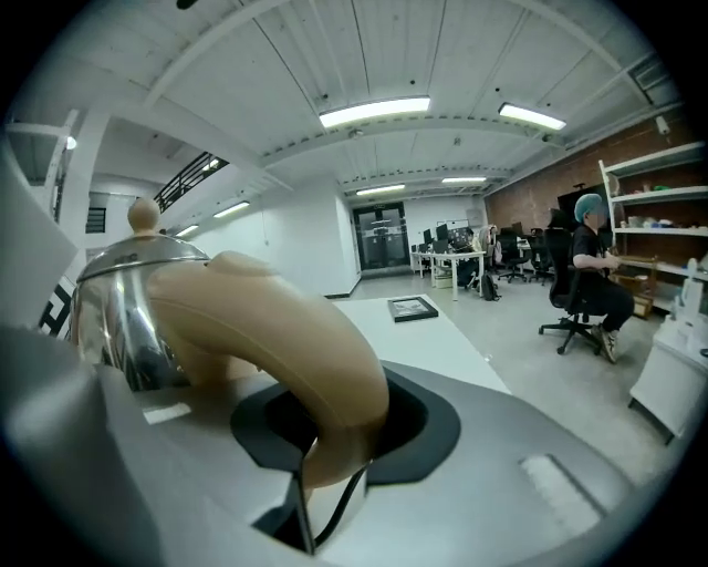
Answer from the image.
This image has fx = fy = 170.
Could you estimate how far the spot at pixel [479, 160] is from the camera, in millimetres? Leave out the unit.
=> 2894
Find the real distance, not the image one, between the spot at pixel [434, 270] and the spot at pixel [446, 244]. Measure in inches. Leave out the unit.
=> 38.1
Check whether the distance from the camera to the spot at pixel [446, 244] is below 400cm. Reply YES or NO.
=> YES.
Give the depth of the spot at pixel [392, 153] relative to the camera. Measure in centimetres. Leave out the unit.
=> 282.9
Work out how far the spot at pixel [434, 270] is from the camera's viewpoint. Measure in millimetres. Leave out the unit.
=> 3427
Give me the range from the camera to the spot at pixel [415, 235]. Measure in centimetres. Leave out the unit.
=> 470.3
